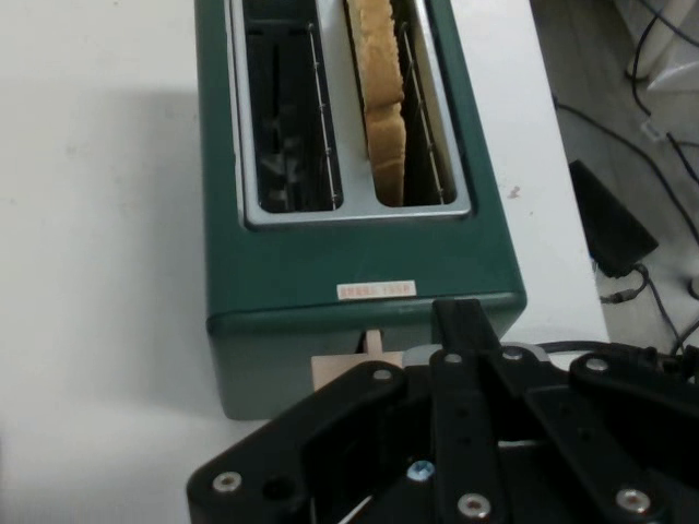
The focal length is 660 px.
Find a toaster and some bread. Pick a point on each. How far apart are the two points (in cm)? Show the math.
Toaster: at (329, 273), depth ≈ 25.3 cm
Bread: at (383, 120), depth ≈ 26.7 cm
Difference across the image ≈ 6.5 cm
Depth difference = 26.7 − 25.3 = 1.4 cm
Straight-line distance = √(difference across the image² + depth difference²) = √(6.5² + 1.4²) = 6.6 cm
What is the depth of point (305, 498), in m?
0.11
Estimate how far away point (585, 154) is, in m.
1.21
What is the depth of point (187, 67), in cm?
49.1
